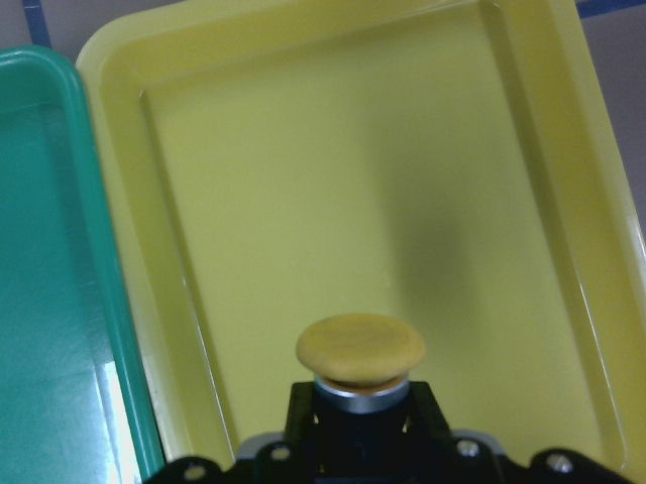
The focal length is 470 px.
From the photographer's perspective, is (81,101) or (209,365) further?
(209,365)

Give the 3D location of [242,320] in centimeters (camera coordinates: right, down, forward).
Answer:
(-4.6, 4.4, 26.2)

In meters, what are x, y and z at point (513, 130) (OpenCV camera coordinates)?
(0.109, -0.065, 0.272)

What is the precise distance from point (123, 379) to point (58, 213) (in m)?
0.102

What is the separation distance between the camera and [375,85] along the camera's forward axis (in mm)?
269

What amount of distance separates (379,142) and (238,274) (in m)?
0.109

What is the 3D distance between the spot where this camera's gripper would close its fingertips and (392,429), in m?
0.036

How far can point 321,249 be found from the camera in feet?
0.869

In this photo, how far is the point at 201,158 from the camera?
0.865 feet

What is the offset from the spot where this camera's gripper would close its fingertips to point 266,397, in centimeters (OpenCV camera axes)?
(-4.4, 2.9, 10.1)

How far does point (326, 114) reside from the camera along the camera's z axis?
268 mm

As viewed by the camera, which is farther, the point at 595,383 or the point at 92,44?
the point at 595,383

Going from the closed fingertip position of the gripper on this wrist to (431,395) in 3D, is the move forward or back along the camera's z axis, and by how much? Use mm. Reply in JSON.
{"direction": "back", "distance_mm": 26}

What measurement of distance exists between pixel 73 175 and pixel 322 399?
206 millimetres

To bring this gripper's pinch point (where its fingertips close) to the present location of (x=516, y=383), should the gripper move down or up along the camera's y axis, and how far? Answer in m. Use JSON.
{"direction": "down", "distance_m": 0.023}

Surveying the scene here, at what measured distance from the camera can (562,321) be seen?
26.9 centimetres

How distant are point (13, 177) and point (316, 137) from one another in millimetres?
170

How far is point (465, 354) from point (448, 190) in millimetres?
94

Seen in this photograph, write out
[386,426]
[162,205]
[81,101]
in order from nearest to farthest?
[386,426] → [81,101] → [162,205]

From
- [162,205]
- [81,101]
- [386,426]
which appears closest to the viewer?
[386,426]

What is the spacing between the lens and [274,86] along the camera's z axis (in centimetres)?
26.7

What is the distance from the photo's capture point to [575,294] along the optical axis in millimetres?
269

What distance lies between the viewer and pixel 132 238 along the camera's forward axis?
233 mm

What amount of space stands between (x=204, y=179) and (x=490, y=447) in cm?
20.4

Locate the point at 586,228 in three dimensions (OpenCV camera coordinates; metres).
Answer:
(0.144, -0.008, 0.258)

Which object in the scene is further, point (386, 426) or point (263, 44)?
point (263, 44)

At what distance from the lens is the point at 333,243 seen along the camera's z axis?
10.45 inches
